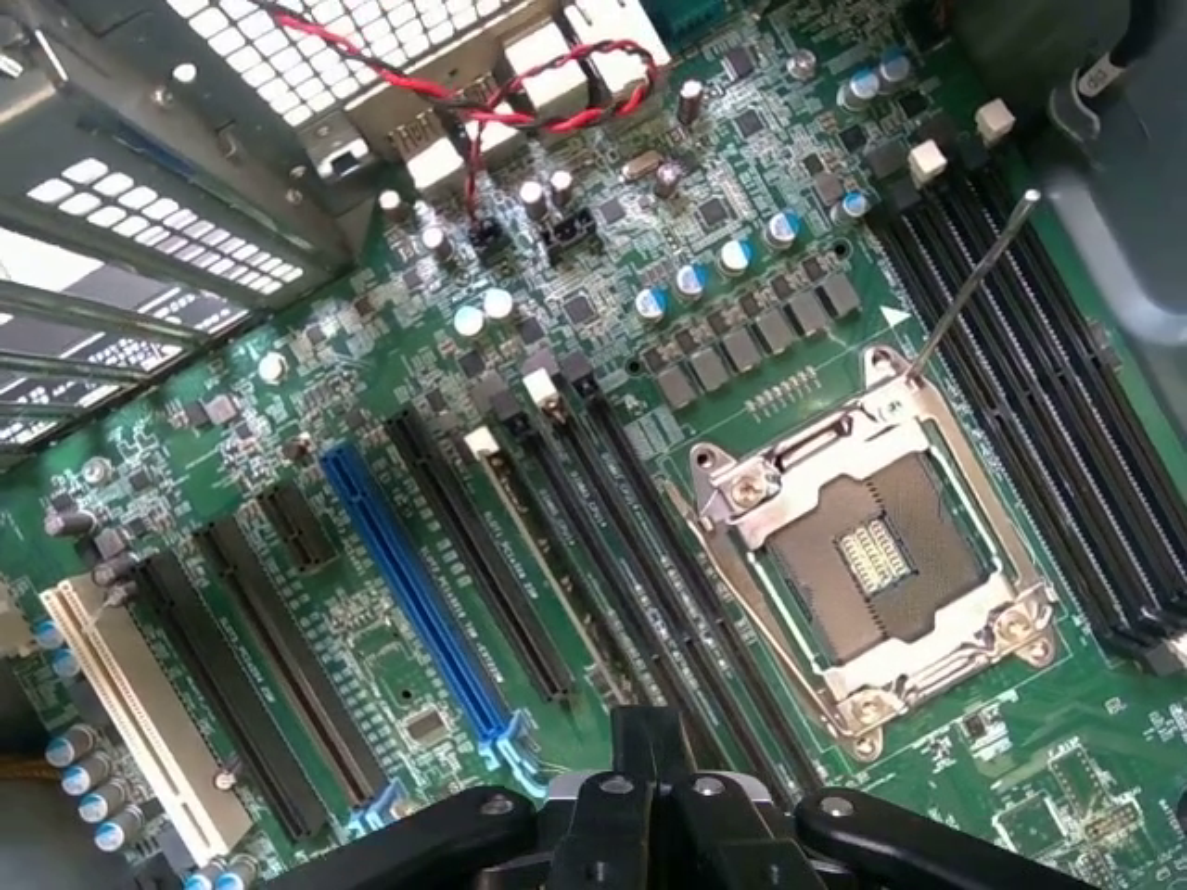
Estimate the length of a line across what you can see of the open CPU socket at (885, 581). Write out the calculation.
Physical size: about 8.4 cm
Edge pixels: (801, 429), (945, 688)
Size in the image = sqrt((945 - 801)^2 + (688 - 429)^2) = 296 px
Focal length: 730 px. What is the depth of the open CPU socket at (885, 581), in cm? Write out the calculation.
Depth = focal length * physical size / size in the image = 730 * 8.4 / 296 = 20.7 cm
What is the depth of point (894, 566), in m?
0.207
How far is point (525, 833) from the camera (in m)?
0.089
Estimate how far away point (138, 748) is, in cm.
19.4
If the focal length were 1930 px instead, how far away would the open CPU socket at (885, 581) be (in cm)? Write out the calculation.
Depth = focal length * physical size / size in the image = 1930 * 8.4 / 296 = 54.8 cm
